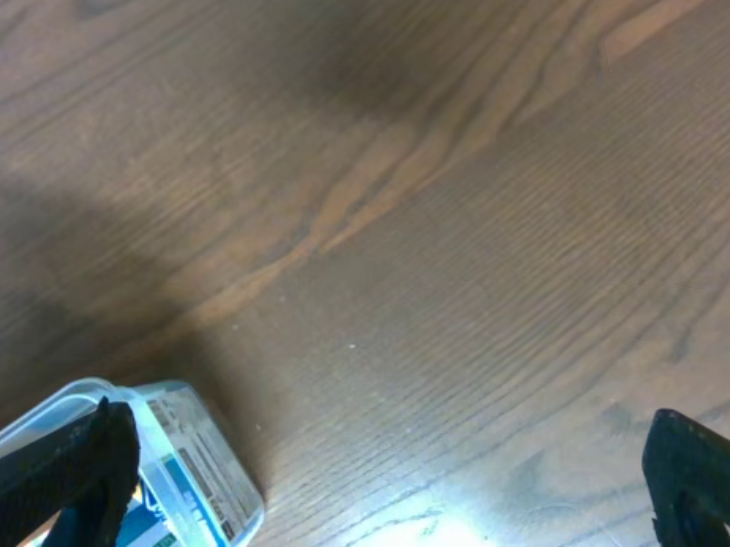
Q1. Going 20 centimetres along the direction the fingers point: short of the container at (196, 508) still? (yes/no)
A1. no

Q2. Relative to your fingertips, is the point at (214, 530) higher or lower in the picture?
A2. lower

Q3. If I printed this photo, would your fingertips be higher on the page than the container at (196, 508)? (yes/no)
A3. yes

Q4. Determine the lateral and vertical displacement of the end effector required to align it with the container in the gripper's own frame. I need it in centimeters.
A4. 10.4 left, 16.2 down

